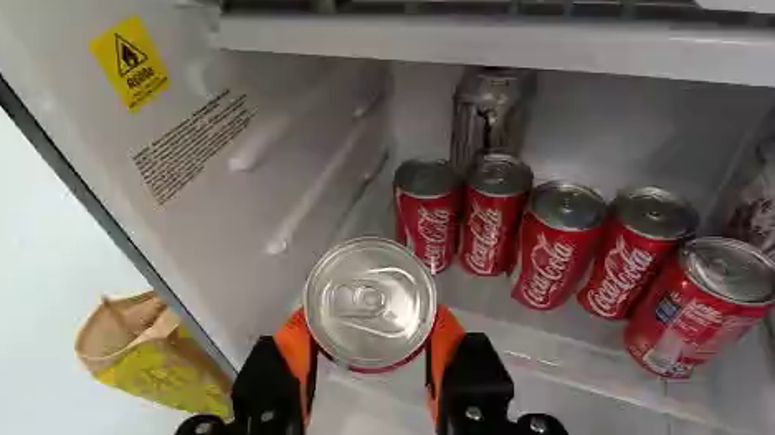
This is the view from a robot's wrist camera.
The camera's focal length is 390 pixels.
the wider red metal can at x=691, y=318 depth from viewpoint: 0.250 metres
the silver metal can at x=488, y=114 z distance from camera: 0.339 metres
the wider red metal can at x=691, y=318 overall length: 0.111 metres
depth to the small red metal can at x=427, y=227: 0.330 metres
